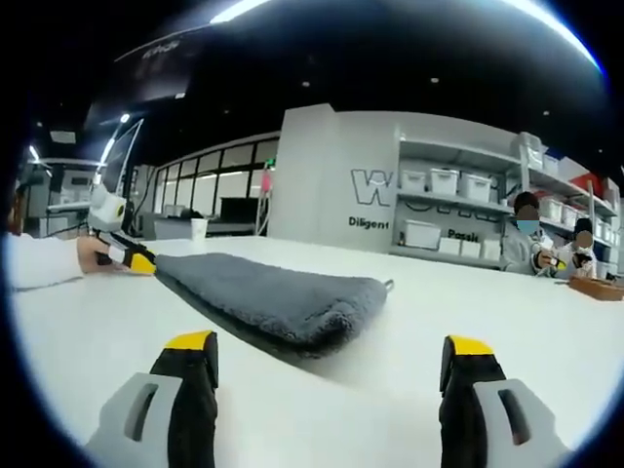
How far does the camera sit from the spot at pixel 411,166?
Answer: 229.3 cm
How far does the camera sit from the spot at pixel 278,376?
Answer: 12.5 cm
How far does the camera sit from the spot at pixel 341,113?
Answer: 256.9 cm
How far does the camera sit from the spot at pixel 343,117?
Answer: 256.7 cm
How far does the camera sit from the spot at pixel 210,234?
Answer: 207.1 cm
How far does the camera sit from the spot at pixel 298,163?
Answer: 268.7 cm
